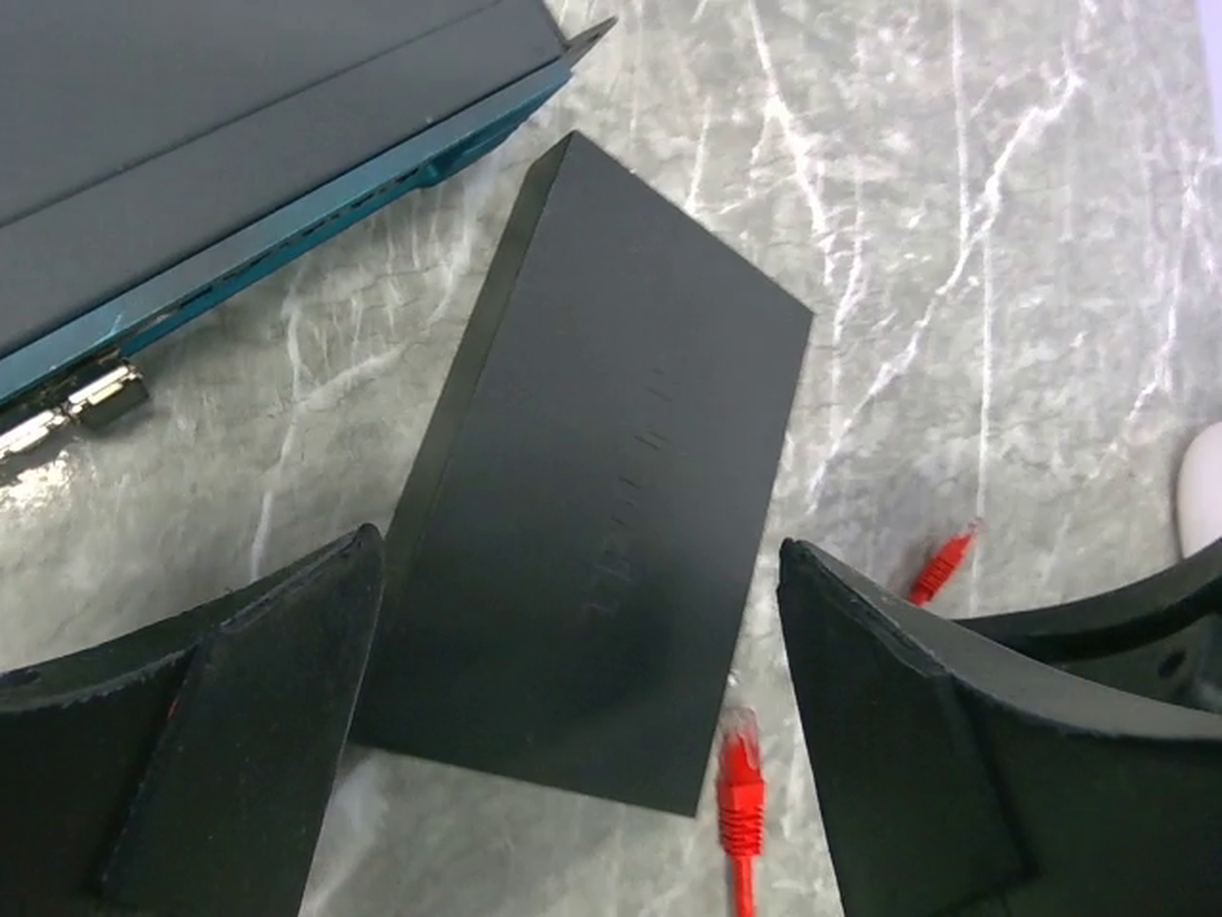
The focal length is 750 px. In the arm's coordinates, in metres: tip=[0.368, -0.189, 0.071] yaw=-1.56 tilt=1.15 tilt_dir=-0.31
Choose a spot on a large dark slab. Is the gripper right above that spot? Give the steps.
Large dark slab: pixel (579, 524)
Where the gripper would land: (507, 557)
Gap right in the picture ≈ 0.020 m
Gap up in the picture ≈ 0.009 m
Picture right, in the arm's axes = (cos(yaw), sin(yaw)) = (cos(-1.56), sin(-1.56)) = (0.011, -1.000)
Picture up, in the arm's axes = (-sin(yaw), cos(yaw)) = (1.000, 0.011)
Move = gap right × picture right + gap up × picture up = 0.020 × (0.011, -1.000) + 0.009 × (1.000, 0.011) = (0.009, -0.020) m
Goal = tip + move = (0.368, -0.189) + (0.009, -0.020) = (0.377, -0.209) m
Length of the move = √(0.009² + (-0.020)²) = 0.022 m
Lined up (within 0.02 m)? 0.022 ≥ 0.02, so no
